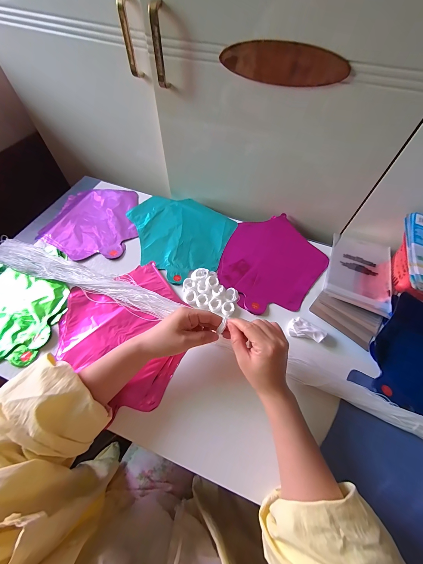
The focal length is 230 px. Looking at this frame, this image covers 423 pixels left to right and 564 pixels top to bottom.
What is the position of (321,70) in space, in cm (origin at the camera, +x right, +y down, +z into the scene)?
(16.8, -32.3, 34.4)

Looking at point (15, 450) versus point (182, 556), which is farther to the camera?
point (182, 556)

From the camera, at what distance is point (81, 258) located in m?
0.48

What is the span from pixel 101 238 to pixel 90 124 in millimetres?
884

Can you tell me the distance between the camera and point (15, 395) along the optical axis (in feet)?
0.91

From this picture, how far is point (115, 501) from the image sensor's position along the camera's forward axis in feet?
1.32

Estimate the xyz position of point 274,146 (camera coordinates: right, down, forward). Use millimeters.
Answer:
(182, -392, 653)

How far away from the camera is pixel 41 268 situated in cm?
45.6

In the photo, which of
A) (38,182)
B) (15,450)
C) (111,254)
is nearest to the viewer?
(15,450)

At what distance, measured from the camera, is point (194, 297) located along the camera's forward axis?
1.420 ft

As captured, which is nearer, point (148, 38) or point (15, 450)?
point (15, 450)

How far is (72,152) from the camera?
85.6 centimetres

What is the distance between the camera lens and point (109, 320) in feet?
1.34

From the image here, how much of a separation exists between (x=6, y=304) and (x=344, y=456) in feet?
2.24

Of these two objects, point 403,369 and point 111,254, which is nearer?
point 403,369

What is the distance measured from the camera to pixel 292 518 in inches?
8.94

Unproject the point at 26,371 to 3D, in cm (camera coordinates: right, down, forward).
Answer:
(-24.8, 12.0, 30.1)

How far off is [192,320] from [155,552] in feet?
1.12

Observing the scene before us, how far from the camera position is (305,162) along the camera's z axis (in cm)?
64.4

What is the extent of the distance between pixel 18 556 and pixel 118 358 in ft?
0.57

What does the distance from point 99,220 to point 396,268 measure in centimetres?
67.4

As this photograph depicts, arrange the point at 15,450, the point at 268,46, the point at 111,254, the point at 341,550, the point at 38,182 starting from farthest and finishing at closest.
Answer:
the point at 38,182 > the point at 111,254 > the point at 268,46 > the point at 15,450 > the point at 341,550

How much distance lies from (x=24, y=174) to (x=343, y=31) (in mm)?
1243
